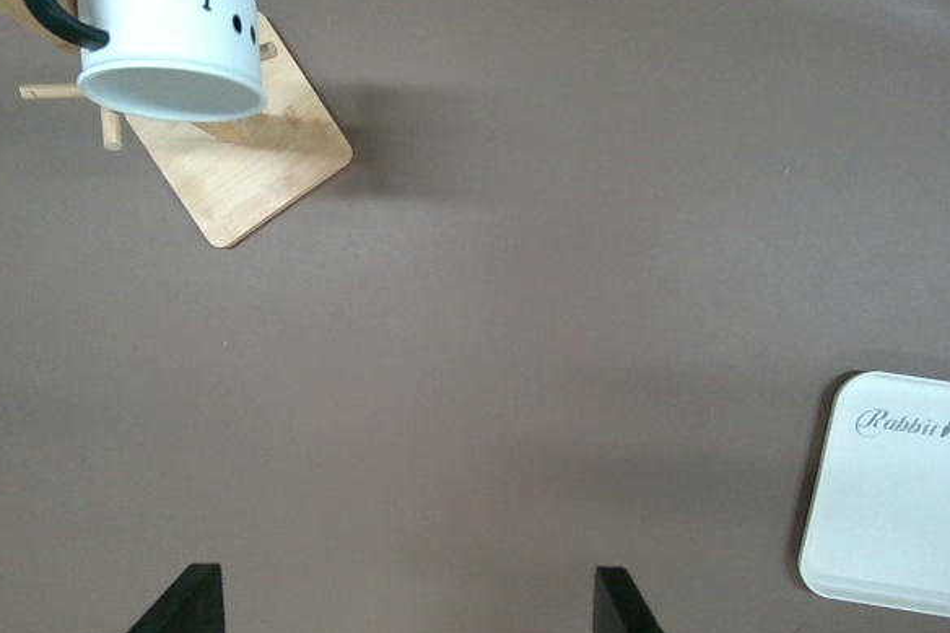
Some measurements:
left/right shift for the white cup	left by 125 mm
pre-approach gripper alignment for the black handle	left by 165 mm, up by 205 mm
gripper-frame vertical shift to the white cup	up by 208 mm
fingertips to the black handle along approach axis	137 mm
